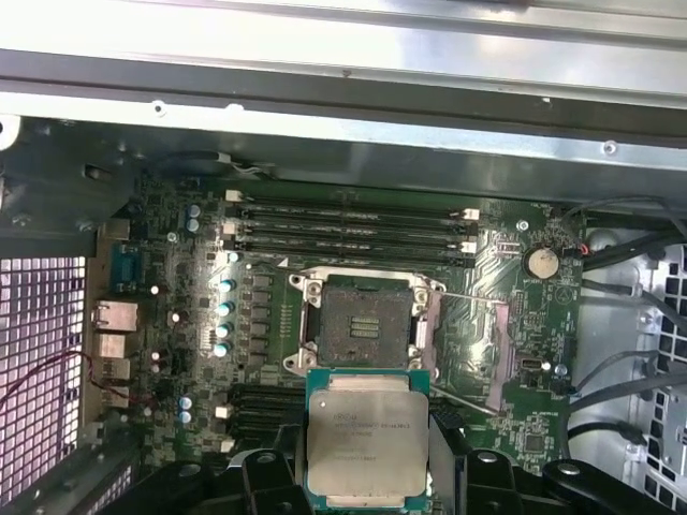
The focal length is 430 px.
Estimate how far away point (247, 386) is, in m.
0.279
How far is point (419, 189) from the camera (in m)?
0.276
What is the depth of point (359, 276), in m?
0.279
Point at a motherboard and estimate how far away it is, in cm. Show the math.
Location: (261, 281)
Opposite edges: (138, 320), (575, 335)
Size in the image = √((575 − 138)² + (335 − 320)²) = 437 px
Actual size ≈ 28.6 cm
Depth = focal length × actual size ÷ size in the image = 430 × 28.6 ÷ 437 = 28.1 cm
